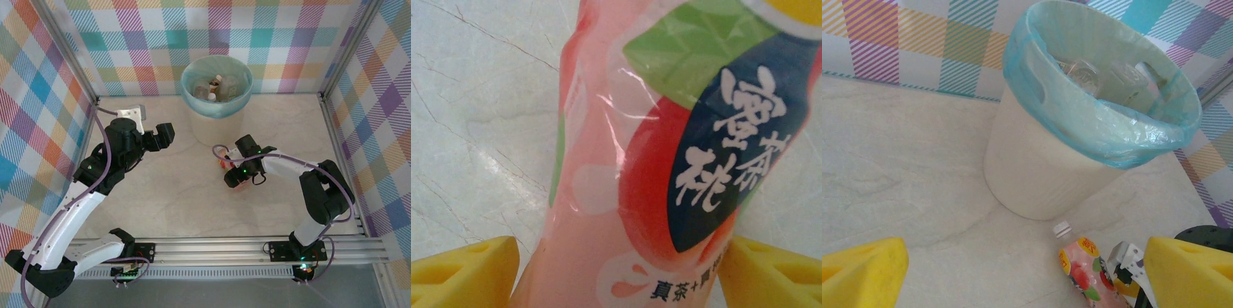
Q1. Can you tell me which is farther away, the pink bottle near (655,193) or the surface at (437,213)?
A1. surface at (437,213)

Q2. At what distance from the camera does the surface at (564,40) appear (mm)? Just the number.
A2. 113

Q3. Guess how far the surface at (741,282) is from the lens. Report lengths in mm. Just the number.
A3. 76

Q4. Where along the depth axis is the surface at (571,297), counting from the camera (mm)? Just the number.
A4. 62

